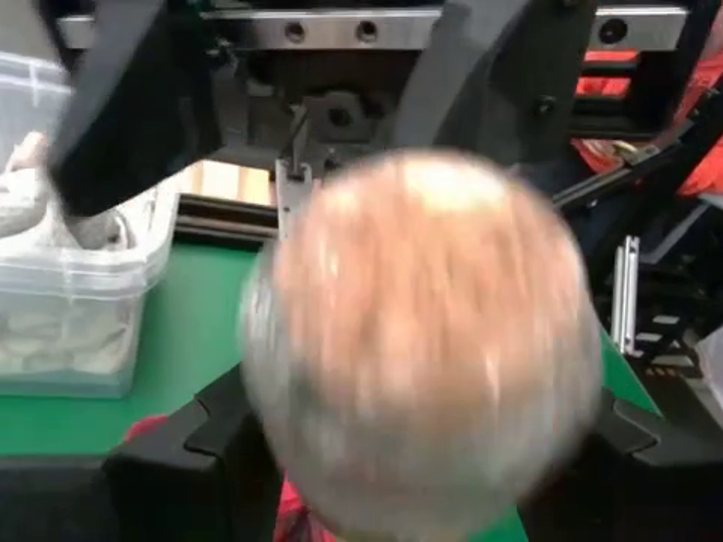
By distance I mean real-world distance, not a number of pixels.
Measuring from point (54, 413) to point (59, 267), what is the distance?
16.3 cm

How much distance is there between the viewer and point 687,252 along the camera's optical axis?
761 mm

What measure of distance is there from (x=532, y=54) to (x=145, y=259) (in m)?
0.254

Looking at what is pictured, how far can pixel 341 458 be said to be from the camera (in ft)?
0.208

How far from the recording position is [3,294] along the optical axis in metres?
0.297

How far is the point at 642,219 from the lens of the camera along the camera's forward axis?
0.625 m

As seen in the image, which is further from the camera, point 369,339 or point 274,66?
point 274,66

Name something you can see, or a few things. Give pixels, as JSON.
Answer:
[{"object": "clear plastic bin", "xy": [12, 264]}]

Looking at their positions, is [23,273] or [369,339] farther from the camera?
[23,273]

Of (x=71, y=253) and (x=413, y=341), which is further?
(x=71, y=253)

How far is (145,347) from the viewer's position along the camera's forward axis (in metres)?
0.438

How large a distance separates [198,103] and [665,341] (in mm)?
850

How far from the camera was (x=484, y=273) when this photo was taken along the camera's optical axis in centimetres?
6.8

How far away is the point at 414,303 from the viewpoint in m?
0.067

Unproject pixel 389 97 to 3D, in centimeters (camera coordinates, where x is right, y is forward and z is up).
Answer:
(0.8, 14.6, 5.2)

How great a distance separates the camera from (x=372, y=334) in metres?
0.065

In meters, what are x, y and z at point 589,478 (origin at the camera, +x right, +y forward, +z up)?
(0.030, 0.066, -0.028)

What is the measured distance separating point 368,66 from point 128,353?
0.329 metres
